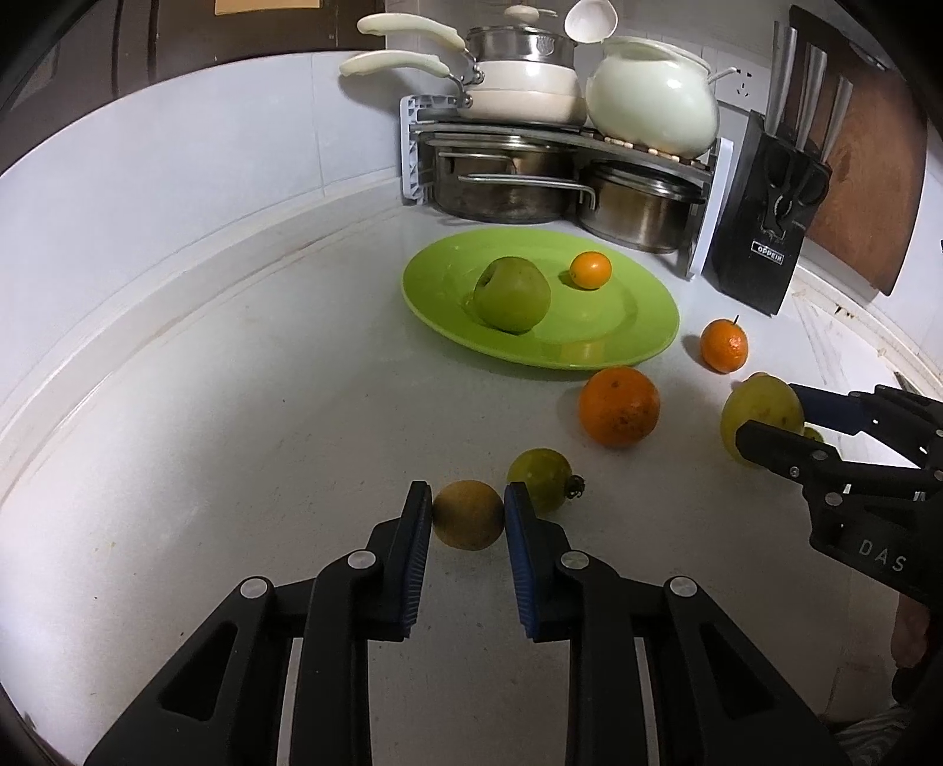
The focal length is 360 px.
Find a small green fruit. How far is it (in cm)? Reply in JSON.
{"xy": [538, 476], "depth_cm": 14.2}
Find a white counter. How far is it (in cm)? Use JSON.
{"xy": [235, 412], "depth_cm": 19.2}
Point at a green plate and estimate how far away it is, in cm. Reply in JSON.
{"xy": [642, 347], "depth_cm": 21.4}
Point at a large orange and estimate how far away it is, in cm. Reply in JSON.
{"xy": [616, 404], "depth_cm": 15.9}
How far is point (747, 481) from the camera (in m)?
0.161
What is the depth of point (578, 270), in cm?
27.3
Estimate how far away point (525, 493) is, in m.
0.110
